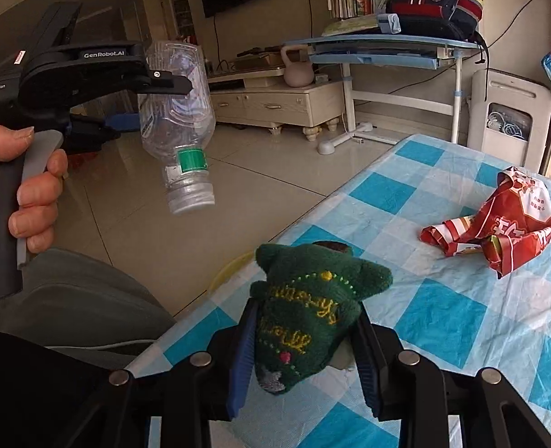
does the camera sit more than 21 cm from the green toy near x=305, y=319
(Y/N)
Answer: N
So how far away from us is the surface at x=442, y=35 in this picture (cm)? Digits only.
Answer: 63.2
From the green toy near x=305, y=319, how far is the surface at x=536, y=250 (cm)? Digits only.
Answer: 18.1
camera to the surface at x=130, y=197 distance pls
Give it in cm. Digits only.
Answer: 146.6
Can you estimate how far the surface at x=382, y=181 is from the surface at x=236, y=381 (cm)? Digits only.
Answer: 27.1
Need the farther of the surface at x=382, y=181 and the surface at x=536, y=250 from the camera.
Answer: surface at x=382, y=181
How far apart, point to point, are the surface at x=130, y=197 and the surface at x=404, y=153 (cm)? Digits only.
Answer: 152.5
